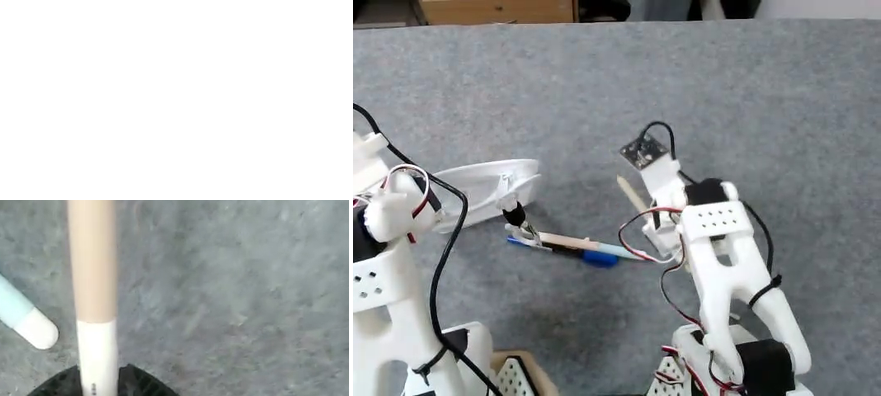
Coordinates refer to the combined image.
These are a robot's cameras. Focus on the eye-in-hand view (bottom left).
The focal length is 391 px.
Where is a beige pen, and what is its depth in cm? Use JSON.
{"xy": [91, 254], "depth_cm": 10.3}
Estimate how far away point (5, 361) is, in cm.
15.4
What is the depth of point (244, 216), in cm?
13.5
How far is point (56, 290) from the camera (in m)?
0.143
